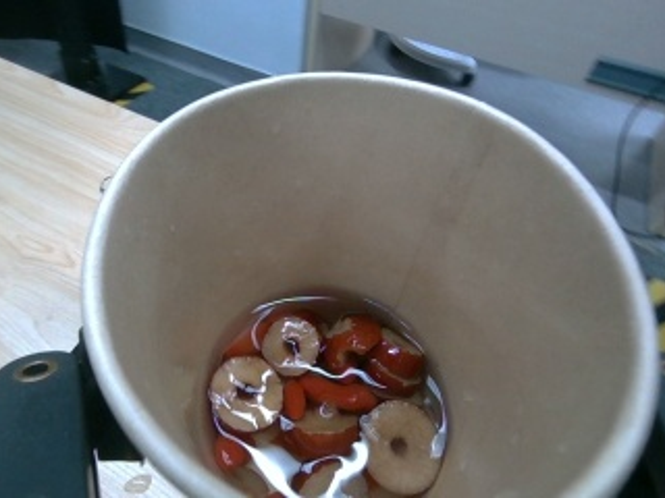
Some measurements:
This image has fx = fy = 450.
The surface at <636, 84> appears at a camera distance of 117.1 cm.
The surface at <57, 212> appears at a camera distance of 36.2 cm.
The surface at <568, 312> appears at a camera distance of 8.1 cm.
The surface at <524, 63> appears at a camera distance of 124.5 cm.
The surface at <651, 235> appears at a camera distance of 138.4 cm.
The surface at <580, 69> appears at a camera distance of 120.1 cm.
